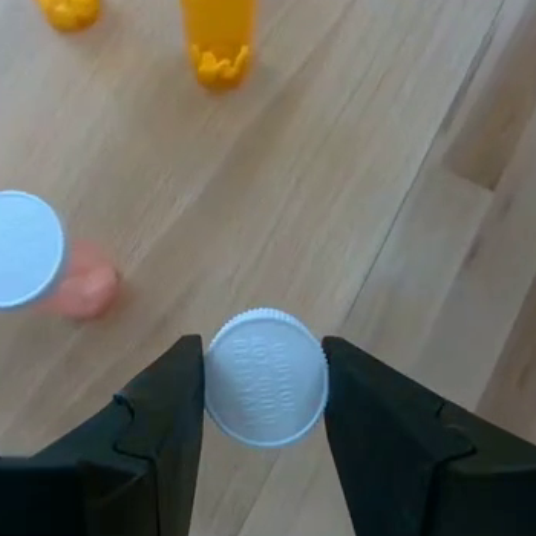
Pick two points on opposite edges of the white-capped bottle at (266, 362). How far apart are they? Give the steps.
True size ≈ 2.7 cm
Edge pixels: (266, 308), (266, 447)
Size in the image = 447 - 308 = 139 px
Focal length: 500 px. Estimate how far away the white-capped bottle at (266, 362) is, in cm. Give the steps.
Distance = focal length · true size / size in the image = 500 · 2.7 / 139 = 9.7 cm
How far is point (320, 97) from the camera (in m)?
0.173
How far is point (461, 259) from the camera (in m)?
0.309
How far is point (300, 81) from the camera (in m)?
0.174
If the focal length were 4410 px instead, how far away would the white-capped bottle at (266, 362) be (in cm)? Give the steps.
Distance = focal length · true size / size in the image = 4410 · 2.7 / 139 = 85.7 cm
